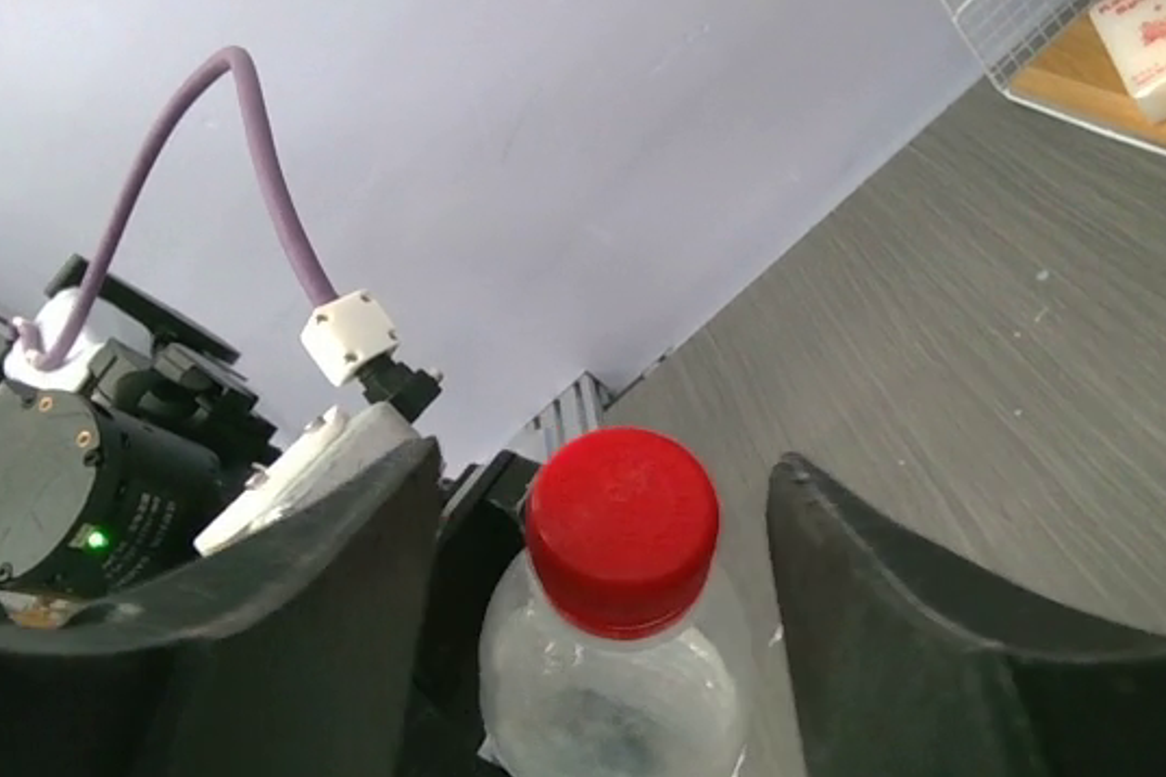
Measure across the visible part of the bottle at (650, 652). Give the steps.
True size ~ 6.1 cm
Opposite edges: (482, 632), (751, 665)
Size in the image = sqrt((751 - 482)**2 + (665 - 632)**2) = 271 px
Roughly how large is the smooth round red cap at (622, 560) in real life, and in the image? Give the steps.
True size ~ 3.3 cm
Opposite edges: (622, 428), (622, 637)
Size in the image = 637 - 428 = 209 px
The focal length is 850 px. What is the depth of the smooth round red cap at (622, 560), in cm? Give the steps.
Distance = focal length * true size / size in the image = 850 * 3.3 / 209 = 13.4 cm
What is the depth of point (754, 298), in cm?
72.3
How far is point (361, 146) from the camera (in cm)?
71.0
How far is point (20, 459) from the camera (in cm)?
23.5
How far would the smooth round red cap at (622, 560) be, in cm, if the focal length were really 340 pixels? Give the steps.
Distance = focal length * true size / size in the image = 340 * 3.3 / 209 = 5.4 cm
